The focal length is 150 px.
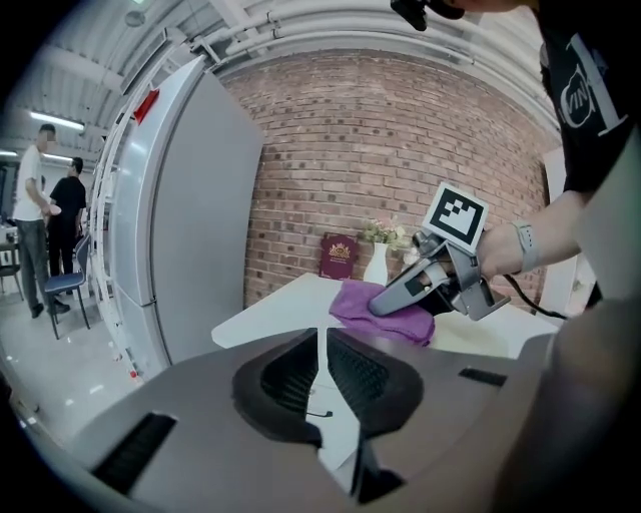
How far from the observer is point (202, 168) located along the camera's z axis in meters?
0.424

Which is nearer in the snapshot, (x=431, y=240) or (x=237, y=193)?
(x=431, y=240)

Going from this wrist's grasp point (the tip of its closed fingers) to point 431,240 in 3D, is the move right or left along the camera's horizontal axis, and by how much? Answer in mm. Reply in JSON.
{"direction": "right", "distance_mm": 127}

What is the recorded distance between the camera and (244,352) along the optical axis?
63 mm

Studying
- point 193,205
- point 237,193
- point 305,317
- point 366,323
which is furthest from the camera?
point 237,193

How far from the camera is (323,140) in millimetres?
725

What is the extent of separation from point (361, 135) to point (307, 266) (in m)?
0.776

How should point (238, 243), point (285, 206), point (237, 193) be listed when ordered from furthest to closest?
1. point (285, 206)
2. point (238, 243)
3. point (237, 193)

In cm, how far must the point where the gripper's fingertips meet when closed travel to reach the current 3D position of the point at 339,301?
11.5

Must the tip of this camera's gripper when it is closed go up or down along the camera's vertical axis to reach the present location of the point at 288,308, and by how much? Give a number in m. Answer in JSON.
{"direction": "down", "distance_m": 0.084}

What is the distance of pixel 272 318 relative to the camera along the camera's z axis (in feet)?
1.042

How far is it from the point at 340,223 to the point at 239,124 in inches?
26.87

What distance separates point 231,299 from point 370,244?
0.766 m

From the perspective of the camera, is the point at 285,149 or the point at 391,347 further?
the point at 285,149

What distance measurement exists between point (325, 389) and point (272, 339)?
0.280 meters

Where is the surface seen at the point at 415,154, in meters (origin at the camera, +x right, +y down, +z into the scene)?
(0.508, -0.541, 0.644)

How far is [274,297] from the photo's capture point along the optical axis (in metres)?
0.433

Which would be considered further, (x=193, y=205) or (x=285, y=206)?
(x=285, y=206)

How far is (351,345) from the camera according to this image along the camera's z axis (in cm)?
7.9

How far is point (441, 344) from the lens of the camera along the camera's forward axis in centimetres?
26.0

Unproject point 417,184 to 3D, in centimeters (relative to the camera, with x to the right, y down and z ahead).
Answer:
(49.9, -36.6, 66.1)

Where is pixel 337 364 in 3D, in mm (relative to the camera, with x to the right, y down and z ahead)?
(11, 73, 89)

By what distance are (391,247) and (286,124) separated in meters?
0.942

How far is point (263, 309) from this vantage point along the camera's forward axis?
35.2cm

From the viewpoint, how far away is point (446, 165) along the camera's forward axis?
0.614 m

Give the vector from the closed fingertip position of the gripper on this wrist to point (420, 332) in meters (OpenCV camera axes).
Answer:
(0.122, 0.046, 0.054)

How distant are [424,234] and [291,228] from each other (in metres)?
0.689
